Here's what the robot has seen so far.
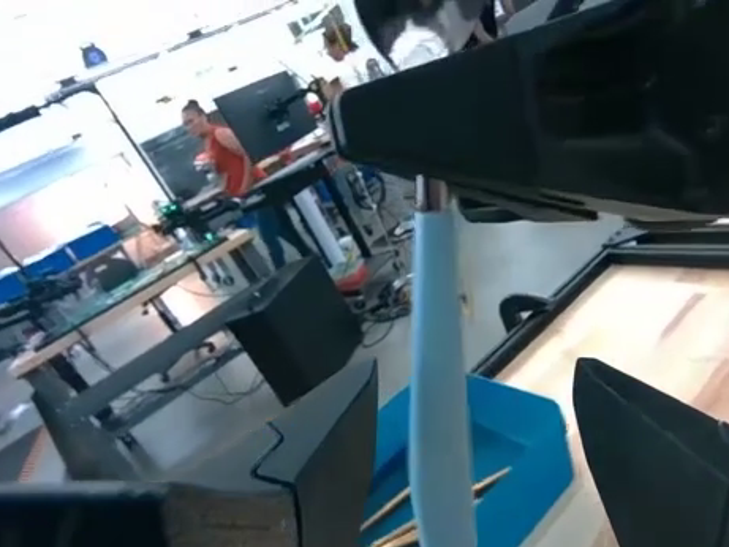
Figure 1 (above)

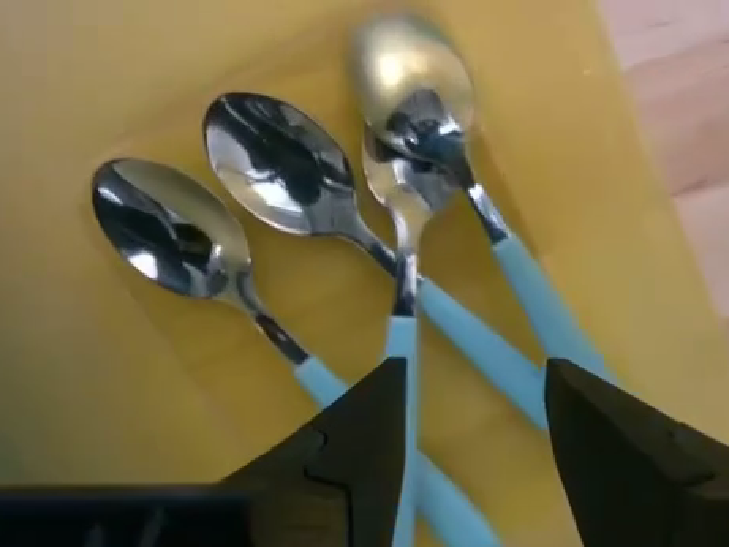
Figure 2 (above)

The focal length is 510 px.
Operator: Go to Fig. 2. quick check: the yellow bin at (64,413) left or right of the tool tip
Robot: left
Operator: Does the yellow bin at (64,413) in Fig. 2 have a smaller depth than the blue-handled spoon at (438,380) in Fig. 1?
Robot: no
